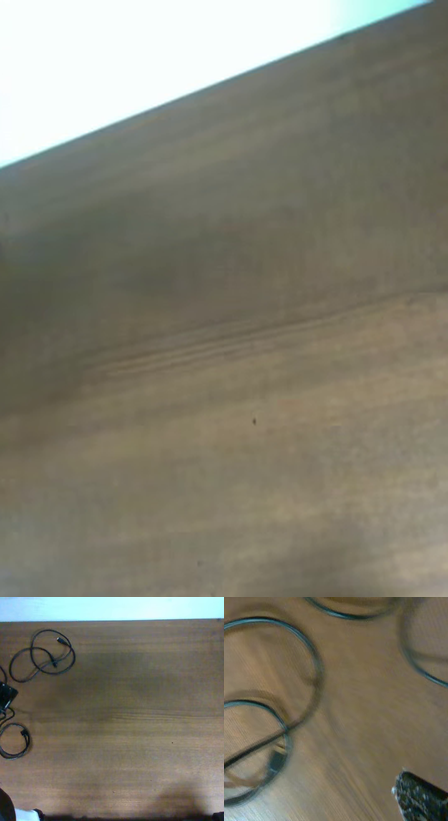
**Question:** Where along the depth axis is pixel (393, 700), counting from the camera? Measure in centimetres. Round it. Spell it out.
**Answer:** twenty-six centimetres

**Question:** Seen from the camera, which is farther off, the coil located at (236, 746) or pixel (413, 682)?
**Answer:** pixel (413, 682)

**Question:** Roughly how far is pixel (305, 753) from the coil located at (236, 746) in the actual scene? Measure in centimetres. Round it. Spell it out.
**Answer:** eight centimetres

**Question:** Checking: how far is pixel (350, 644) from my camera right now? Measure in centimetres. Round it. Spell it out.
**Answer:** twenty-four centimetres

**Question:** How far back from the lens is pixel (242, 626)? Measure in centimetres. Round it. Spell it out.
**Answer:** twenty centimetres

